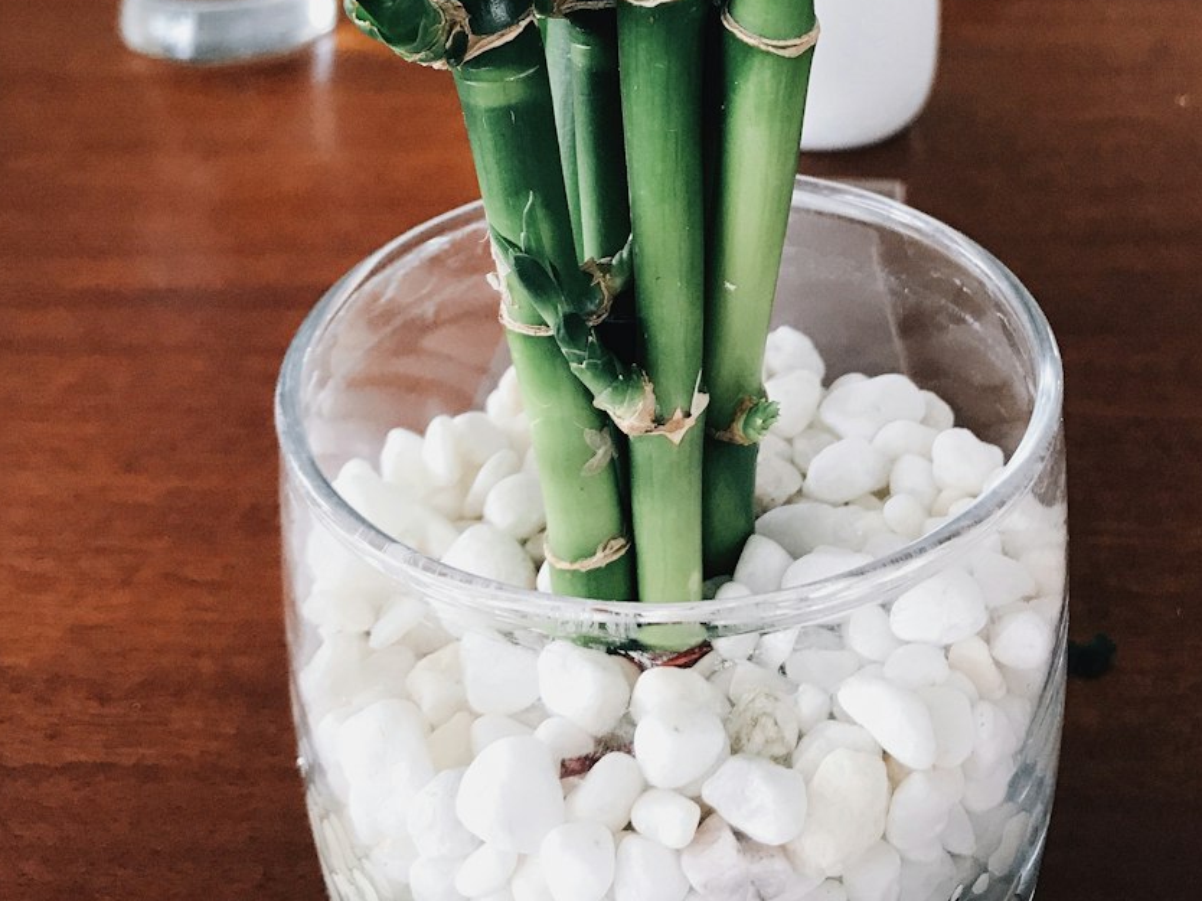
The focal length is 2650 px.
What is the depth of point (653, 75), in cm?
35.2
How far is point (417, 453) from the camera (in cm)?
42.4
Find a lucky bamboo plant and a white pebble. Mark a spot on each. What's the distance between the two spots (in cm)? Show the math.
Lucky bamboo plant: pixel (616, 80), depth: about 37.2 cm
White pebble: pixel (842, 810), depth: about 35.4 cm
Difference across the image: about 10.2 cm
Depth difference = 37.2 - 35.4 = 1.8 cm
Distance = sqrt(difference across the image^2 + depth difference^2) = sqrt(10.2^2 + 1.8^2) = 10.4 cm
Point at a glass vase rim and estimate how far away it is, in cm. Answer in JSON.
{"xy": [702, 611], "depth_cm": 33.6}
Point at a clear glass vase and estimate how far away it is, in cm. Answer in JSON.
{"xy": [771, 694], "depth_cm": 35.5}
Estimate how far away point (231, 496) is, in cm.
51.4
